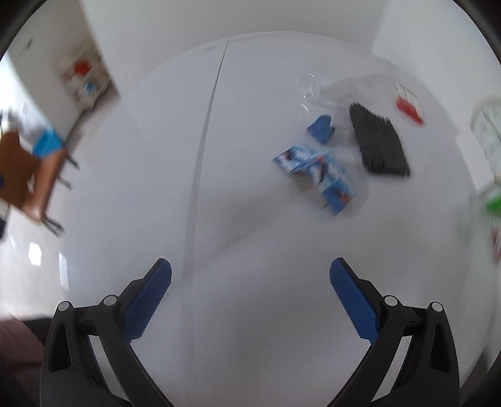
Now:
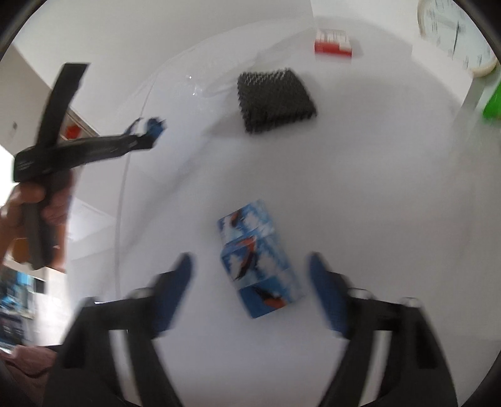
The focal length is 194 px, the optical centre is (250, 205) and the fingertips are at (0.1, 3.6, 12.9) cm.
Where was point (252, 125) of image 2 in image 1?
[373, 168]
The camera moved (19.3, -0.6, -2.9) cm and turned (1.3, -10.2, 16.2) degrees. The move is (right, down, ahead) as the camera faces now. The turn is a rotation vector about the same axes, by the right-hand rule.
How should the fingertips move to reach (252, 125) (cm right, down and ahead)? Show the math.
Match in image 1: (373, 168)
Lens distortion: too large to triangulate
Depth ≈ 22.9 cm
Right of the camera ≈ 0.4 cm
Down from the camera ≈ -10.1 cm
From the fingertips = (right, down, depth) - fingertips = (0.4, -10.1, 22.9) - (0.1, 3.6, 12.9) = (0.3, -13.7, 10.0) cm
Between the fingers? no
